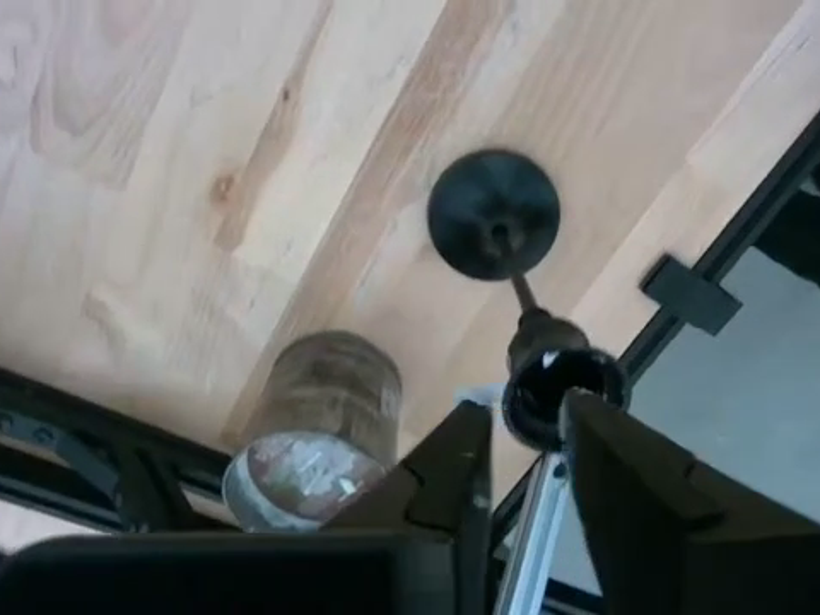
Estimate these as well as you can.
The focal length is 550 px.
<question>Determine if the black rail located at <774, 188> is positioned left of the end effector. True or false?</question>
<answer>false</answer>
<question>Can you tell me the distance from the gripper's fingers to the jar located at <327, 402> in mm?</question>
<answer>170 mm</answer>
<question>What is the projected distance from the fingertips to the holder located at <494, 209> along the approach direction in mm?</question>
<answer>187 mm</answer>
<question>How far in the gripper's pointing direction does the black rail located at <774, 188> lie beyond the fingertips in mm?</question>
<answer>198 mm</answer>
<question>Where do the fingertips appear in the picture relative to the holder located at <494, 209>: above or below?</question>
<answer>below</answer>
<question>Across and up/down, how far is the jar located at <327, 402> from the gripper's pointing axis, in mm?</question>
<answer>78 mm left; 72 mm down</answer>
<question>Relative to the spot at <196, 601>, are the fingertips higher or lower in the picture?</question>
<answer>higher</answer>
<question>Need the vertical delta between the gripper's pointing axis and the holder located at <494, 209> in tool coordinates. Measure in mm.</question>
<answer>9 mm up</answer>
